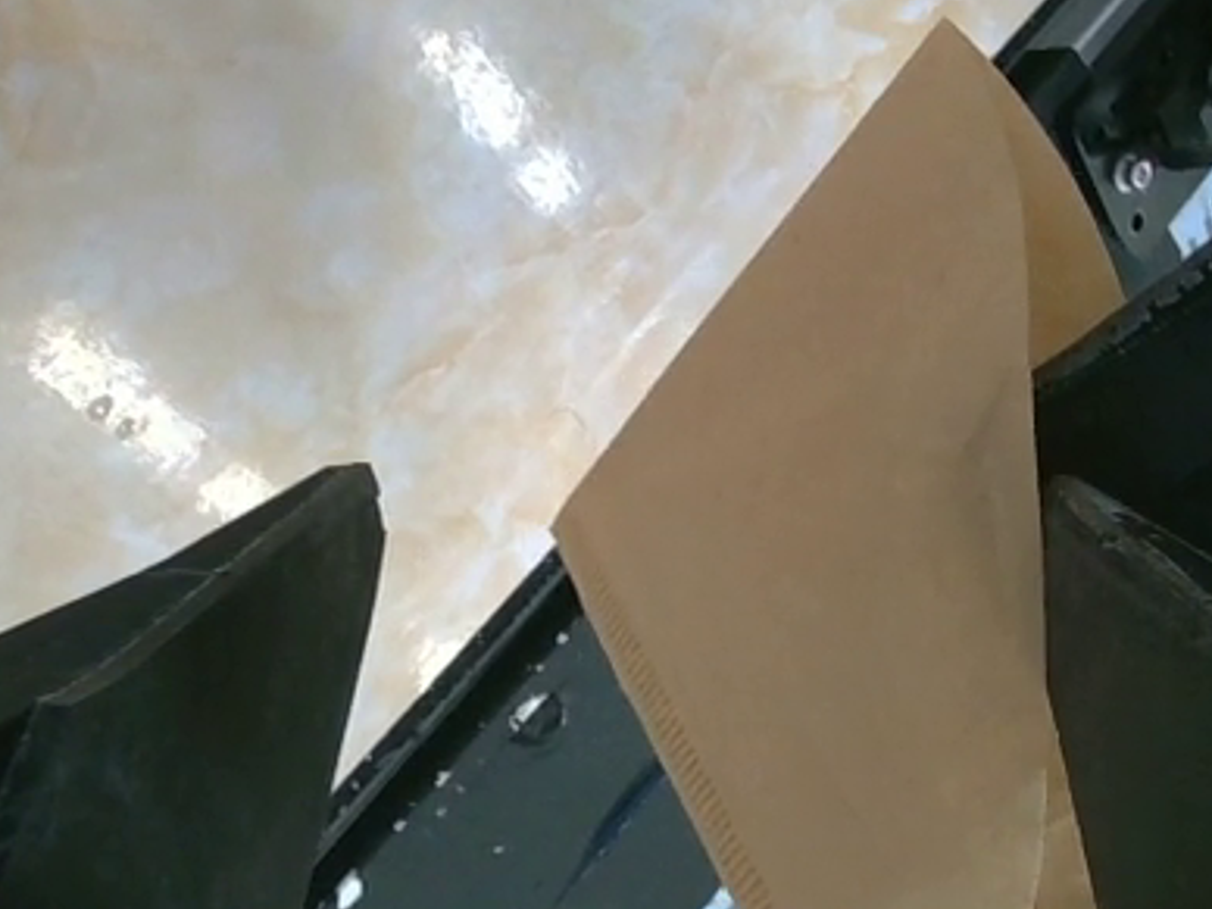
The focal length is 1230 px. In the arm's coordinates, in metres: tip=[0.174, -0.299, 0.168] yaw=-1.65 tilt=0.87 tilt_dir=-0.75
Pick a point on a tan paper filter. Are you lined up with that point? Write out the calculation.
Tan paper filter: at (801, 545)
Where the gripper would land, going straight down: (294, 311)
Gap right in the image: about 0.022 m
Gap up in the image: about -0.011 m
Image right, in the arm's axes = (cos(yaw), sin(yaw)) = (cos(-1.65), sin(-1.65)) = (-0.079, -0.997)
Image up, in the arm's axes = (-sin(yaw), cos(yaw)) = (0.997, -0.079)
Move = gap right * image right + gap up * image up = 0.022 * (-0.079, -0.997) + (-0.011) * (0.997, -0.079) = (-0.013, -0.021) m
Goal = tip + move = (0.174, -0.299) + (-0.013, -0.021) = (0.161, -0.320) m
Length of the move = sqrt((-0.013)^2 + (-0.021)^2) = 0.025 m
Lined up (within 0.02 m)? 0.025 >= 0.02, so no
